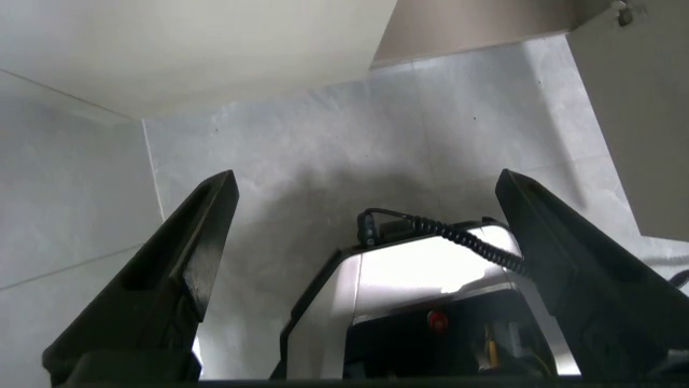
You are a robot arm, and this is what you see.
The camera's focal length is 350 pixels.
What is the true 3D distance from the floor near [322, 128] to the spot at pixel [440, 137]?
0.240 meters
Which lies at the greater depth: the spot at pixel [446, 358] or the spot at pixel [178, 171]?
The spot at pixel [178, 171]
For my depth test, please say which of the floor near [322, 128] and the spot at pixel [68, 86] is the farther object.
The floor near [322, 128]
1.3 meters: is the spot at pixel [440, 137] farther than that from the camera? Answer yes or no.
No
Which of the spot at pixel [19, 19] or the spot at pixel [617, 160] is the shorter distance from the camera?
The spot at pixel [19, 19]
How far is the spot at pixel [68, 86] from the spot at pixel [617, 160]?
0.832 meters
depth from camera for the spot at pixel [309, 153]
0.680 meters
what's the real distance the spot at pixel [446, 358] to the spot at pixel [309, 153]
0.423 meters
